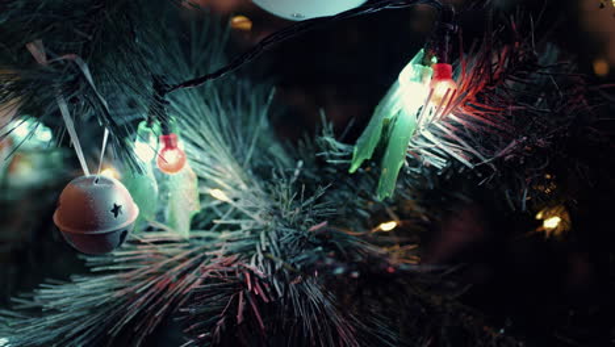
- 3D dist the red ornament at (442, 84) to the hanging string at (63, 105): 17 cm
- estimated depth of the silver jingle bell ornament at (95, 213): 29 cm
- the red ornament at (442, 84) depth estimate: 29 cm
- point-to-point distance the silver jingle bell ornament at (95, 213)–pixel (610, 203): 25 cm
- farther from viewpoint the hanging string at (63, 105) vs pixel (610, 203): Pixel (610, 203)
- 3D distance between pixel (201, 129) and pixel (302, 225): 9 cm
- camera-to-pixel (302, 225) distance: 34 cm
- depth of pixel (530, 184): 31 cm
